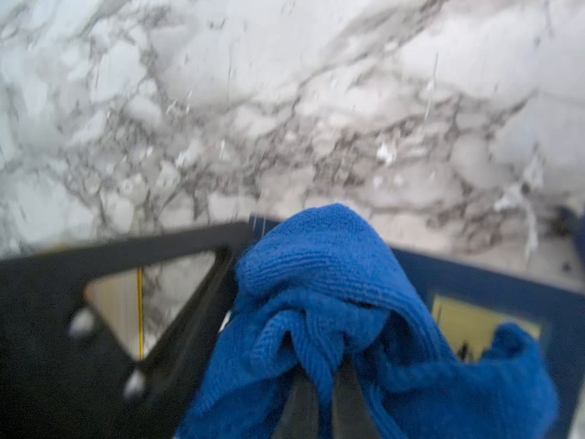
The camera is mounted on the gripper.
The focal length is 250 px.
What's the camera depth reading for point (221, 292)? Give it in inches. Reply in plain English.
=> The depth is 3.8 inches.
In this picture, how far from the camera is point (398, 191)? Give it in inches. Reply in plain English.
=> The camera is 3.7 inches from point (398, 191).
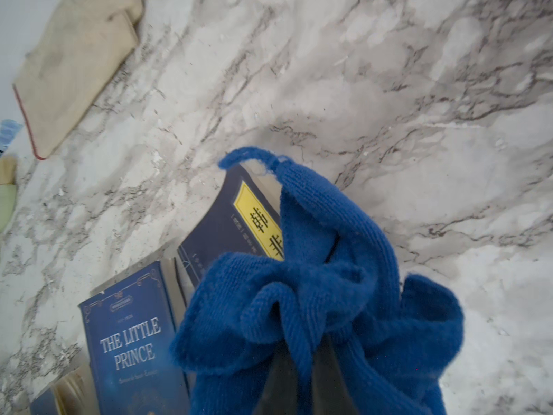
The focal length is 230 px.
What's the camera depth reading for point (151, 19)? Give it in inches. Reply in plain English.
=> The depth is 10.5 inches.
In this picture, how far from the camera is point (460, 229)? Give it in inches. Reply in plain English.
=> The camera is 5.3 inches from point (460, 229).
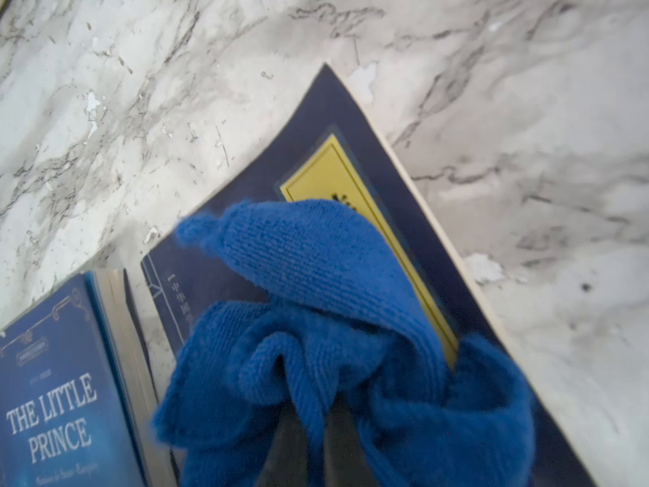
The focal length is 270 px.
What's the camera depth reading for point (521, 118)? Give it in inches. Reply in plain English.
=> The depth is 3.8 inches.
In this picture, how far from the camera is point (628, 153)? Give it in inches. Reply in plain English.
=> The camera is 3.5 inches from point (628, 153).
